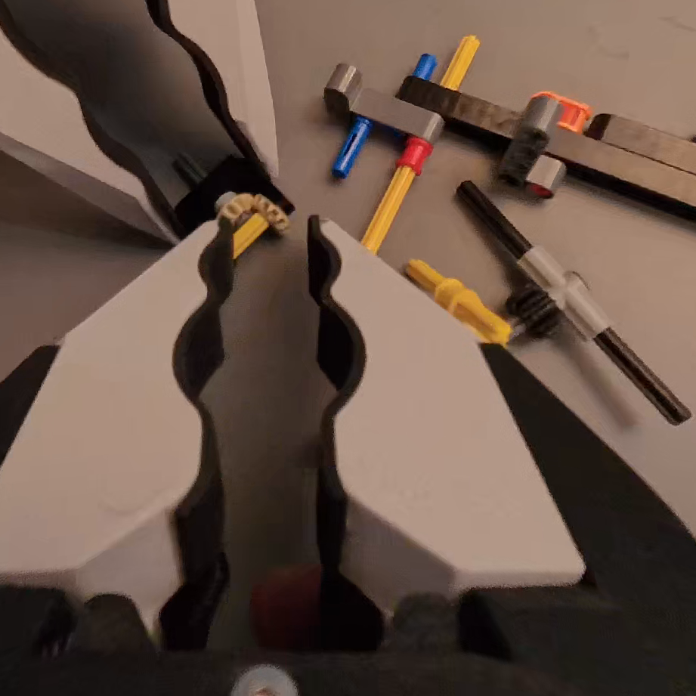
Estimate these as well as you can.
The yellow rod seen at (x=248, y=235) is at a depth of 0.150 metres.
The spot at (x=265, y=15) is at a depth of 0.170 metres.
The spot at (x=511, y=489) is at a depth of 0.077 metres.
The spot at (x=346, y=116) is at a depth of 0.165 metres.
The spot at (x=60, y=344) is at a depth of 0.089 metres.
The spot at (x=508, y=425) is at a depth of 0.086 metres.
